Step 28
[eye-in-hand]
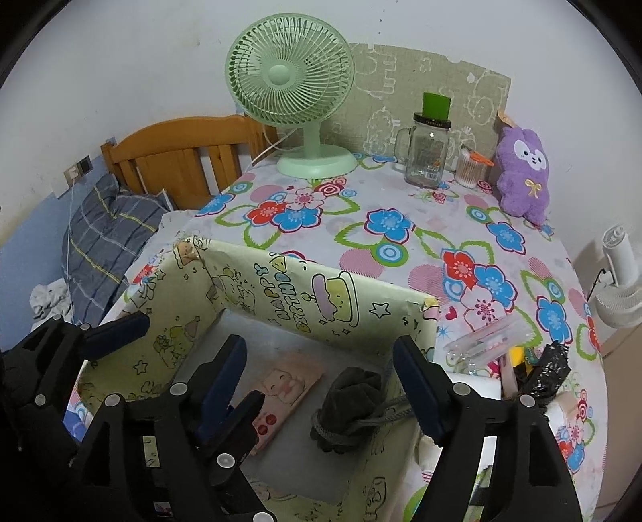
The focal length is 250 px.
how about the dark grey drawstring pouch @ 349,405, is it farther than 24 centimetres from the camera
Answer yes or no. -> No
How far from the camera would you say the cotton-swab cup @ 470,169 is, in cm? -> 41.8 centimetres
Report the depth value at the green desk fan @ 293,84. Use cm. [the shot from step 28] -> 29.4 centimetres
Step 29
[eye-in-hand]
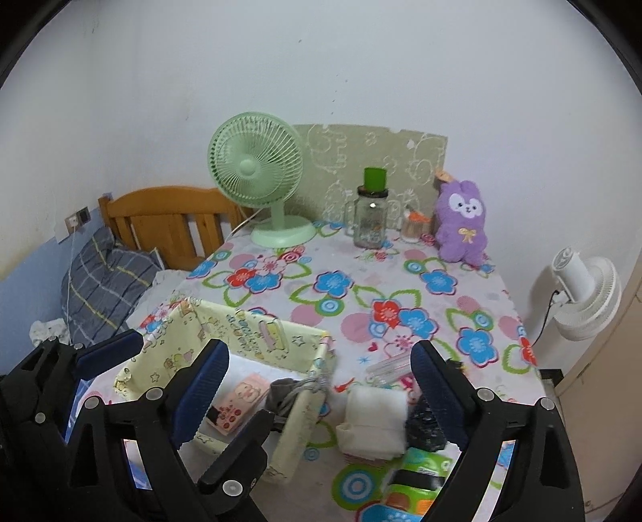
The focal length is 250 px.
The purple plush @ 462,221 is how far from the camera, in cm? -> 50.3 centimetres
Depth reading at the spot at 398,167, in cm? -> 59.0 centimetres
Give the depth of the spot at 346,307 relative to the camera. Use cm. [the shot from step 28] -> 16.5 centimetres
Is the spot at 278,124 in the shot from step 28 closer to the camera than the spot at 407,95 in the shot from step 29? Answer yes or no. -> Yes
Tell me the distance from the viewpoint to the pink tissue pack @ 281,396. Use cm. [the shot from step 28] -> 17.6 centimetres
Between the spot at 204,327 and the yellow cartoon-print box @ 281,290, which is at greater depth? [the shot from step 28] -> The spot at 204,327
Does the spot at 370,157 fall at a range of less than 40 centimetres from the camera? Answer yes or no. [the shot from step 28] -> No
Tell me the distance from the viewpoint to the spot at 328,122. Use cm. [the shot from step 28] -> 52.9 centimetres
